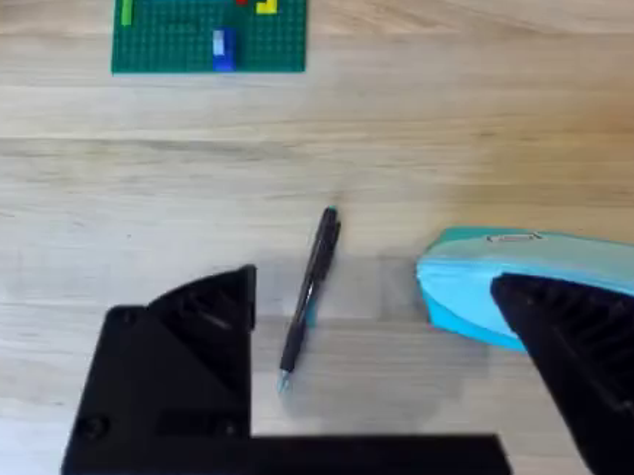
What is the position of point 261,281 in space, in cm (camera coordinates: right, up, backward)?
(-4.3, -3.4, -40.6)

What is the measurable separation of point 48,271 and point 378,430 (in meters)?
0.282

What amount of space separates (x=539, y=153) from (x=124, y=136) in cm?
32.6

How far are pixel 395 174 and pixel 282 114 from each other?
0.334ft

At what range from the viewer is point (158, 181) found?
1.369 ft

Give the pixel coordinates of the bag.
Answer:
[564,268]

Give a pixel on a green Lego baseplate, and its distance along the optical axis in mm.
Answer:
(209, 26), 435 mm

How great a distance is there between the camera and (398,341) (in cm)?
40.3

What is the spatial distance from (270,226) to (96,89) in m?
0.187

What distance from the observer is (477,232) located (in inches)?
15.56

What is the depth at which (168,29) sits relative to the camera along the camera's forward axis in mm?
434

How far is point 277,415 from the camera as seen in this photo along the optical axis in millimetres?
390

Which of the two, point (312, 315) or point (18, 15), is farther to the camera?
point (18, 15)

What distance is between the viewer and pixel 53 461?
0.379 metres

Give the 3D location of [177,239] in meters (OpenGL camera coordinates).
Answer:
(-0.111, -0.002, -0.410)

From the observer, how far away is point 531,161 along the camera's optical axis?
1.405 feet

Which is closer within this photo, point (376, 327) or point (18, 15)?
point (376, 327)

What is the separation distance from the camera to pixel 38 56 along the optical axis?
0.433m
